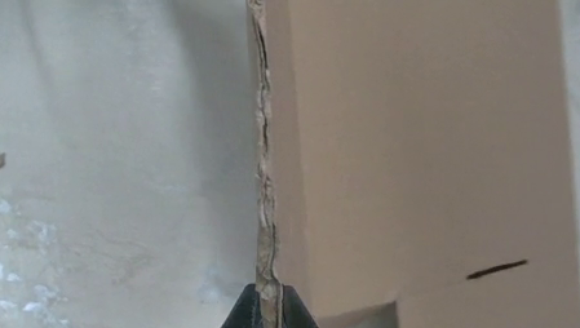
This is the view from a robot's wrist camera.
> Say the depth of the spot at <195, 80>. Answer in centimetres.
45.5
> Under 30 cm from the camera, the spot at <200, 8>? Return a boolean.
False
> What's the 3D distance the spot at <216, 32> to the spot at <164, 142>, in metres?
0.101
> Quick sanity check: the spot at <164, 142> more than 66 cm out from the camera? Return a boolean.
False
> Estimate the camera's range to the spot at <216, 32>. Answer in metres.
0.463
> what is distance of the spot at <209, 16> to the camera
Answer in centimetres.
46.4
